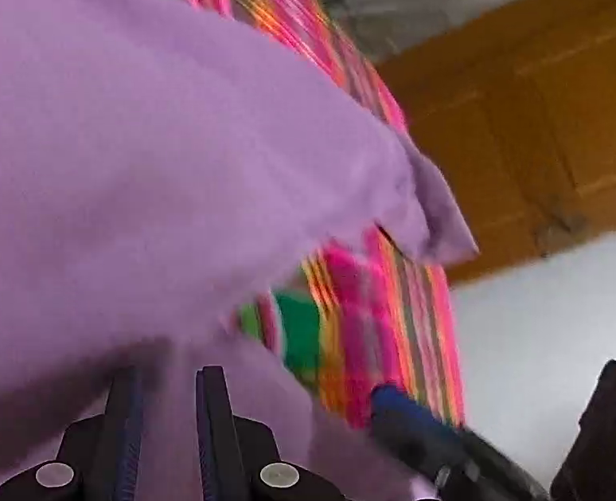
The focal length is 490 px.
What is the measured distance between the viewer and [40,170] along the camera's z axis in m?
0.13

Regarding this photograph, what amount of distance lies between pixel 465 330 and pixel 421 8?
1.23 meters

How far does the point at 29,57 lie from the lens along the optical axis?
0.13 m

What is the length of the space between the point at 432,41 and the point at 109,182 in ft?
6.66

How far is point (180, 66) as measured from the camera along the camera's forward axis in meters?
0.20

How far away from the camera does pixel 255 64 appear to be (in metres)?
0.24

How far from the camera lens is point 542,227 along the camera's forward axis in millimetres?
1337

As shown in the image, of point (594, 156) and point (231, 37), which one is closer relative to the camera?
point (231, 37)

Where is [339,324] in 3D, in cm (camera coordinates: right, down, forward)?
(1.9, 4.3, 28.5)

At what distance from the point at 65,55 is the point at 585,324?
1577 millimetres

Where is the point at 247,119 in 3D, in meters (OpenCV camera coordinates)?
(-0.027, -0.062, 0.227)

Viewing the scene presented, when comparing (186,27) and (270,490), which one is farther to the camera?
(186,27)

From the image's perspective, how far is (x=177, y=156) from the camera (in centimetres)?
17.7

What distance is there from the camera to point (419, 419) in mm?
213

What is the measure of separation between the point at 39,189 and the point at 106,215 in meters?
0.02

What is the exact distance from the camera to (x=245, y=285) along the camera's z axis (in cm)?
18.7

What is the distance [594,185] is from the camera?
4.207 feet

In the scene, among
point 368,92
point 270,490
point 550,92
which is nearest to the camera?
point 270,490

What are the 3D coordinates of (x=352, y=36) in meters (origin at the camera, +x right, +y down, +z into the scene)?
(0.223, -0.866, 1.887)

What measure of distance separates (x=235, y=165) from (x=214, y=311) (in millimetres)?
68

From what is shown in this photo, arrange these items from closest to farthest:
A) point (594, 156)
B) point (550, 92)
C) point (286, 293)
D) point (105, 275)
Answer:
point (105, 275) < point (286, 293) < point (594, 156) < point (550, 92)

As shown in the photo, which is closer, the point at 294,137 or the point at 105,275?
the point at 105,275

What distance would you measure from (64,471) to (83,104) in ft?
0.40
